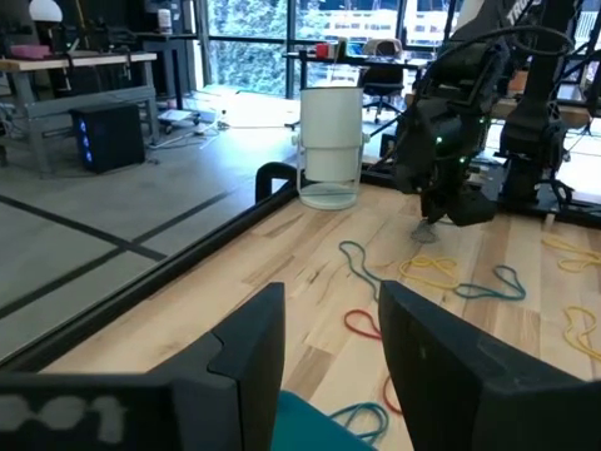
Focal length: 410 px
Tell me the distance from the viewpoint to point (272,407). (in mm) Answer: 85
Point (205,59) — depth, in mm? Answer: 5377
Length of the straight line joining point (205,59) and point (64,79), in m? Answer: 2.438
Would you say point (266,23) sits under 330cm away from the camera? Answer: No
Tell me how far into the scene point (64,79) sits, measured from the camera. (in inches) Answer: 128.4
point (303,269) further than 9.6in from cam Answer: Yes
